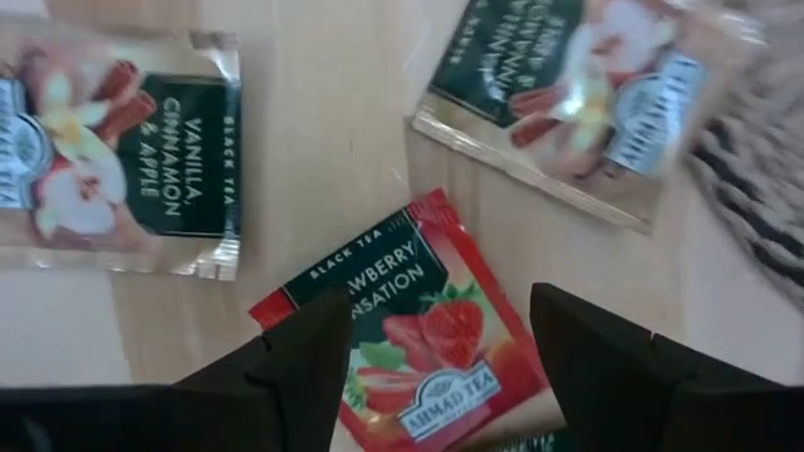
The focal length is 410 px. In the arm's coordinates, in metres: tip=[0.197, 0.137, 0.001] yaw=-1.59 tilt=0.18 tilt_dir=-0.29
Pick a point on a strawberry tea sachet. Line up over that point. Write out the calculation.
Strawberry tea sachet: at (421, 332)
Where the gripper would land: (436, 281)
Offset right in the picture: about -0.004 m
Offset up in the picture: about -0.016 m
Picture right, in the arm's axes = (cos(yaw), sin(yaw)) = (cos(-1.59), sin(-1.59)) = (-0.019, -1.000)
Picture up, in the arm's axes = (-sin(yaw), cos(yaw)) = (1.000, -0.019)
Move = offset right * picture right + offset up * picture up = -0.004 * (-0.019, -1.000) + (-0.016) * (1.000, -0.019) = (-0.016, 0.004) m
Goal = tip + move = (0.197, 0.137) + (-0.016, 0.004) = (0.181, 0.141) m
Length of the move = sqrt((-0.016)^2 + 0.004^2) = 0.016 m
Lined up already (within 0.02 m)? 0.016 < 0.02, so yes
